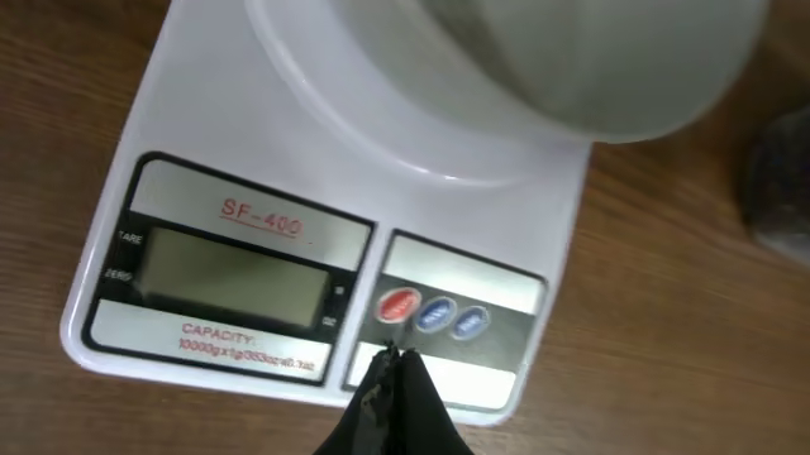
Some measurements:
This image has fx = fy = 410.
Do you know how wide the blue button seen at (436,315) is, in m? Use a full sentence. The breadth of the blue button seen at (436,315) is about 0.015 meters.
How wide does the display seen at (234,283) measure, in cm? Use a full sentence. The real-world width of the display seen at (234,283) is close to 1.8 centimeters.
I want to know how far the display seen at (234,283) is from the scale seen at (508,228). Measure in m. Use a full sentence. From the display seen at (234,283) to the scale seen at (508,228) it is 0.094 meters.
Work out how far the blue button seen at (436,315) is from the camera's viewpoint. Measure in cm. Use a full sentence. The blue button seen at (436,315) appears at a camera distance of 14.4 centimeters.
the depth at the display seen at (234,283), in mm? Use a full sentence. The display seen at (234,283) sits 120 millimeters from the camera.
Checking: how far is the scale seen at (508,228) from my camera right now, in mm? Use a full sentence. The scale seen at (508,228) appears at a camera distance of 151 millimeters.
